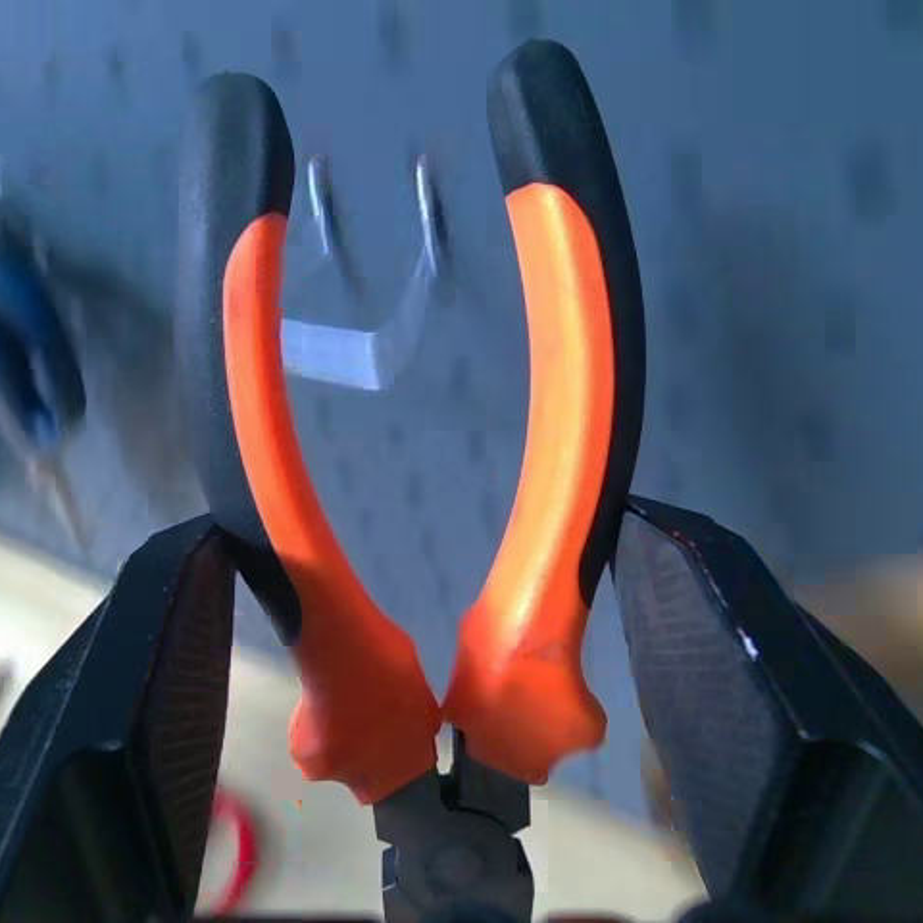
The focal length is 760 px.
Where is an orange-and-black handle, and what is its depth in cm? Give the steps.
Position in the image: (520, 700)
Opposite edges: (528, 781), (578, 65)
Span in the image = √((578 - 528)² + (781 - 65)²) = 718 px
True span ≈ 8.6 cm
Distance from the camera = focal length · true span / span in the image = 760 · 8.6 / 718 = 9.1 cm
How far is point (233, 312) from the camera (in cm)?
8.5
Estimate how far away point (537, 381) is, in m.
0.091
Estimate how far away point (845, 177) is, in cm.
11.5
